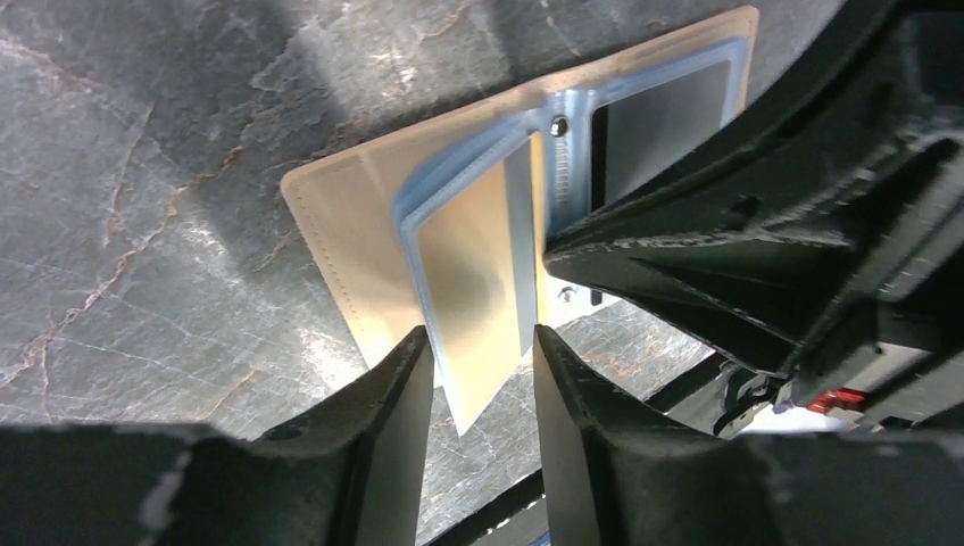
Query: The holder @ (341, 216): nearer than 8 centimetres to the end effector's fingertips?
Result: Yes.
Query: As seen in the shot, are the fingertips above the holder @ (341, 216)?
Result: No.
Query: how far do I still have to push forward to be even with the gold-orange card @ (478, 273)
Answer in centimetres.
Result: 2.1 centimetres in the pointing direction.
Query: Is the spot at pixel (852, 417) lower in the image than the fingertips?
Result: Yes.
